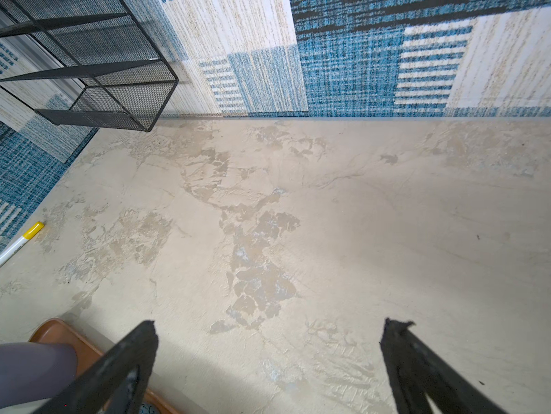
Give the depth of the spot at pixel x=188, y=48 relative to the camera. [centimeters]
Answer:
Roughly 40.9 cm.
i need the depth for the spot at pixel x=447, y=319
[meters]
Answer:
Roughly 0.227 m.
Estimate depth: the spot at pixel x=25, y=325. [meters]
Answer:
Roughly 0.378 m.
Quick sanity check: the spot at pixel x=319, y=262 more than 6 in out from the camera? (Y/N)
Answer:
Y.
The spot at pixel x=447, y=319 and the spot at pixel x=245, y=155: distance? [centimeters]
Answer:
Roughly 34.1 cm.
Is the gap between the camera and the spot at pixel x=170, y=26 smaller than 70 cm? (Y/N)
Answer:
Y.
